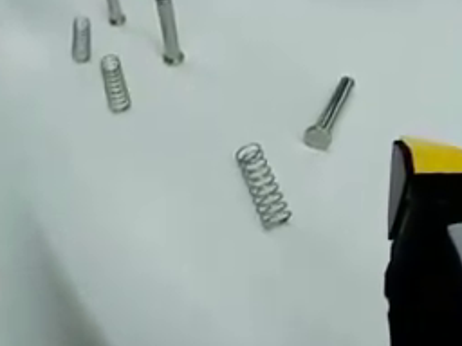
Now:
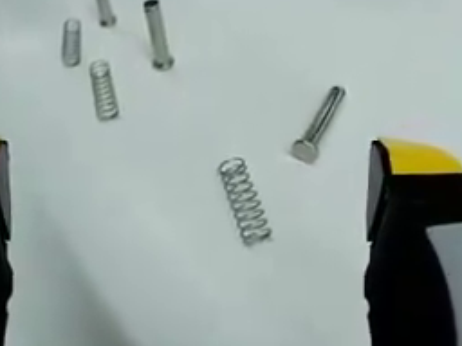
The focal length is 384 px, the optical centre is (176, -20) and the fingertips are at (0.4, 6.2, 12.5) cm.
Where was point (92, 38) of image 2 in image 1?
[102, 36]
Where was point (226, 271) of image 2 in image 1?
[243, 257]
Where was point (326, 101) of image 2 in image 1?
[336, 90]
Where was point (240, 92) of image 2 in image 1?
[251, 84]
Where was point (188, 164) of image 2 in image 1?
[200, 155]
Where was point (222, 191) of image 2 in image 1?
[240, 177]
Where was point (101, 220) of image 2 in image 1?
[113, 210]
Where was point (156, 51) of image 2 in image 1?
[166, 46]
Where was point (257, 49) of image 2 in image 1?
[266, 44]
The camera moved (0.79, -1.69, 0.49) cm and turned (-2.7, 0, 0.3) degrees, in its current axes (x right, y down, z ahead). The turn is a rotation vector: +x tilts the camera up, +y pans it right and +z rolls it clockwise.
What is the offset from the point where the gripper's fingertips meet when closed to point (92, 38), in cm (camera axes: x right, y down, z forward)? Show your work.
In image 1: (102, 36)
Lens distortion: small
With the camera's turn undone = (102, 36) rotated by (2.7, 0, -0.3) degrees = (103, 18)
Shift in y = 18 − 38 = -20 px
Pixels from centre = 18 − (-20) = 38 px
Depth = (focal length × move down − pixels from centre × move ahead) ÷ shift = (384 × (-1.69) − 38 × 0.49) ÷ (-20) = (-648.96 − 18.62) ÷ (-20) = -667.58 ÷ (-20) = 33.4 cm
Right of the camera ≈ -7.5 cm
Down from the camera ≈ 5.2 cm
From the fingertips = (right, down, depth) − fingertips = (-7.5, 5.2, 33.4) − (0.4, 6.2, 12.5) = (-7.9, -1.0, 20.9) cm
Between the fingers? no
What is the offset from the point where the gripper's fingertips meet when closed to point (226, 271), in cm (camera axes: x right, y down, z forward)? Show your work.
In image 1: (243, 257)
Lens distortion: too large to triangulate
Depth by eye ≈ 14.5 cm
Right of the camera ≈ 2.4 cm
Down from the camera ≈ 14.1 cm
From the fingertips = (right, down, depth) − fingertips = (2.4, 14.1, 14.5) − (0.4, 6.2, 12.5) = (2.0, 7.9, 2.0) cm
Between the fingers? no
